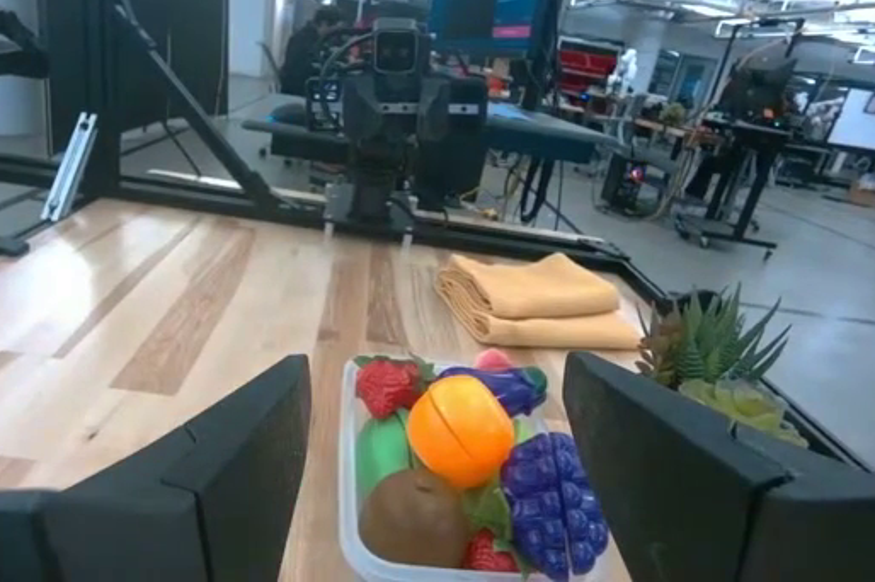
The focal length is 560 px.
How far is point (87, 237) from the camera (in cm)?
61.0
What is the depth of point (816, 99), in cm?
454.0
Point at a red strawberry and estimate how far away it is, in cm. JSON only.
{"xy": [390, 383], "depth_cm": 32.3}
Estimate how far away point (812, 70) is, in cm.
445.7
